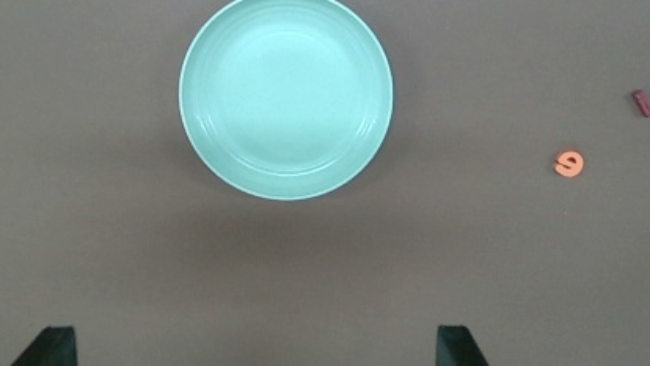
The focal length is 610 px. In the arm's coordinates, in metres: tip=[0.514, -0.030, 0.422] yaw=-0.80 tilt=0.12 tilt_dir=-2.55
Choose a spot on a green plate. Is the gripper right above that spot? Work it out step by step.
Green plate: pixel (286, 82)
Going straight down, the gripper lands at: (295, 81)
Error right in the image ≈ -0.008 m
Error up in the image ≈ 0.000 m
Image right, in the arm's axes = (cos(yaw), sin(yaw)) = (cos(-0.80), sin(-0.80)) = (0.697, -0.717)
Image up, in the arm's axes = (-sin(yaw), cos(yaw)) = (0.717, 0.697)
Move = error right × image right + error up × image up = -0.008 × (0.697, -0.717) + 0.000 × (0.717, 0.697) = (-0.006, 0.006) m
Goal = tip + move = (0.514, -0.030) + (-0.006, 0.006) = (0.508, -0.024) m
Length of the move = √((-0.006)² + 0.006²) = 0.008 m
Lined up (within 0.02 m)? 0.008 < 0.02, so yes
